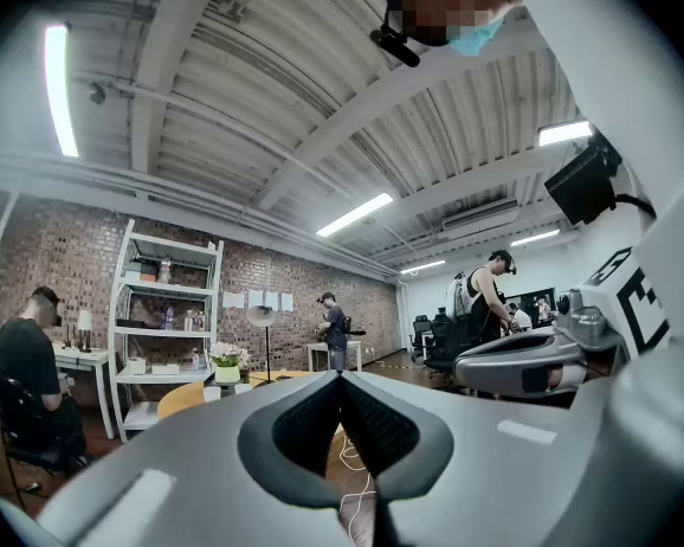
d(the cups @ 211,393, the table @ 184,399): 0.21 metres
farther object (the table @ 184,399 | the surface at 226,181): the surface at 226,181
the surface at 279,304 depth value: 2.69 metres
the cups @ 211,393 z distance from camera: 0.51 metres
